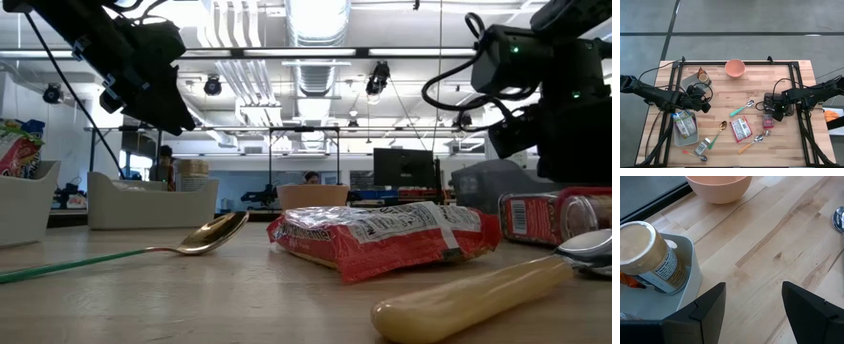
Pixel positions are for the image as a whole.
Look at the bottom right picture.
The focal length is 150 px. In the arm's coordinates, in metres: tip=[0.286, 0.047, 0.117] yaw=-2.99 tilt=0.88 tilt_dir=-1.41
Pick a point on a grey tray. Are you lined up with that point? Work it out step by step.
Grey tray: at (691, 276)
Going straight down, the gripper lands at: (749, 319)
Offset right in the image ≈ -0.077 m
Offset up in the image ≈ 0.044 m
Image right, in the arm's axes = (cos(yaw), sin(yaw)) = (cos(-2.99), sin(-2.99)) = (-0.989, -0.151)
Image up, in the arm's axes = (-sin(yaw), cos(yaw)) = (0.151, -0.989)
Move = offset right * image right + offset up * image up = -0.077 * (-0.989, -0.151) + 0.044 * (0.151, -0.989) = (0.083, -0.032) m
New position = tip + move = (0.286, 0.047) + (0.083, -0.032) = (0.369, 0.015) m
Distance to move = sqrt(0.083^2 + (-0.032)^2) = 0.089 m
Lined up (within 0.02 m)? 0.089 >= 0.02, so no
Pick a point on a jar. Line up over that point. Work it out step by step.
Jar: at (641, 256)
Going straight down, the gripper lands at: (749, 319)
Offset right in the image ≈ -0.109 m
Offset up in the image ≈ 0.041 m
Image right, in the arm's axes = (cos(yaw), sin(yaw)) = (cos(-2.99), sin(-2.99)) = (-0.989, -0.151)
Image up, in the arm's axes = (-sin(yaw), cos(yaw)) = (0.151, -0.989)
Move = offset right * image right + offset up * image up = -0.109 * (-0.989, -0.151) + 0.041 * (0.151, -0.989) = (0.114, -0.024) m
New position = tip + move = (0.286, 0.047) + (0.114, -0.024) = (0.400, 0.023) m
Distance to move = sqrt(0.114^2 + (-0.024)^2) = 0.116 m
Already lined up (within 0.02 m)? 0.116 >= 0.02, so no
